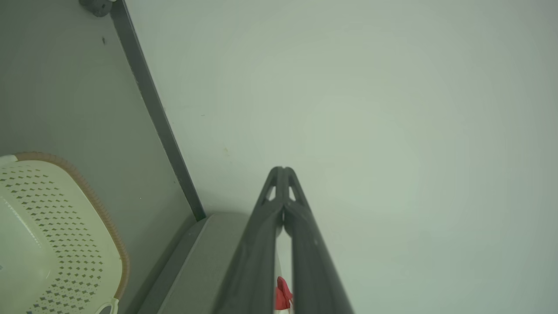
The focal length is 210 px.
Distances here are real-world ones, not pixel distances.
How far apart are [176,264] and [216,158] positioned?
0.362 metres

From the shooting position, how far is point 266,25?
19.24 inches

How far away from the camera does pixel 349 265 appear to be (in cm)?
91.6

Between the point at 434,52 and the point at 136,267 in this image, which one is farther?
the point at 136,267

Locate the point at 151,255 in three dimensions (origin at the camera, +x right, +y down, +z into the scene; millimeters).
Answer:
(-412, 271, 647)

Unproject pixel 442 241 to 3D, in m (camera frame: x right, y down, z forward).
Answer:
(0.581, 0.265, 0.756)

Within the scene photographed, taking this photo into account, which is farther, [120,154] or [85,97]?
[120,154]

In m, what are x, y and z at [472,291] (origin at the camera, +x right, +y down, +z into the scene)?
(0.821, 0.531, 0.881)

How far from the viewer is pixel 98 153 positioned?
49.0 cm

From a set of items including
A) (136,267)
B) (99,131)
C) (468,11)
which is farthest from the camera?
(136,267)

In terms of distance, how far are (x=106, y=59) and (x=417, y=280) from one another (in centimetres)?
134.4

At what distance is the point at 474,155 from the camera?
0.575m

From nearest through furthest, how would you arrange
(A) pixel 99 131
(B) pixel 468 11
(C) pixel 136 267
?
(B) pixel 468 11
(A) pixel 99 131
(C) pixel 136 267

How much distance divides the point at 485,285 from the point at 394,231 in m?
0.530

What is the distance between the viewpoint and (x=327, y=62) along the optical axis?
1.693 ft

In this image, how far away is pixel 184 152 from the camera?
0.711 meters

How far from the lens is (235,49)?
52.4 centimetres

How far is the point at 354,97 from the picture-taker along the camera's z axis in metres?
0.550

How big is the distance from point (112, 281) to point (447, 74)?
844 mm

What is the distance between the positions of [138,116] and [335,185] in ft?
2.124

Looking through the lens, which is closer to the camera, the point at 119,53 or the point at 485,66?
the point at 485,66

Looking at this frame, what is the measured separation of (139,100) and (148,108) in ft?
0.108

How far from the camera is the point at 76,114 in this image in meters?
0.442
